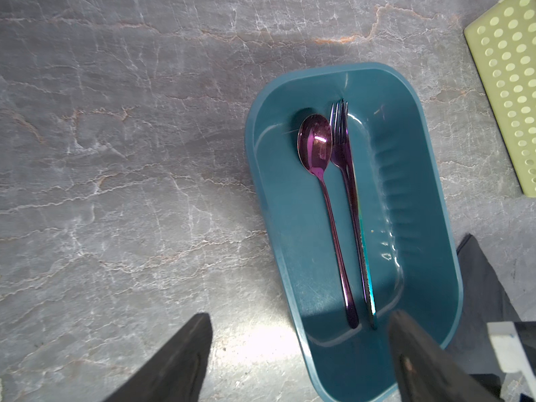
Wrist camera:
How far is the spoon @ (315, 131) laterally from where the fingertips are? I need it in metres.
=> right: 0.021 metres
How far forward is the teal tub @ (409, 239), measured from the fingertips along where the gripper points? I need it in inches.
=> 5.6 inches
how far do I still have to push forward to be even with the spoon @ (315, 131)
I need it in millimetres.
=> 153 millimetres
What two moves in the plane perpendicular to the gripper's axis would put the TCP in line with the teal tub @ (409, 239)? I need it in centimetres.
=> right: 12.8 centimetres / down: 6.3 centimetres
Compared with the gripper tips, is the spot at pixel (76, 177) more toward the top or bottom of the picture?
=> top
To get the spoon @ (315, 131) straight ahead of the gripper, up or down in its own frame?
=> up
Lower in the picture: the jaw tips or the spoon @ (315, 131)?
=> the jaw tips
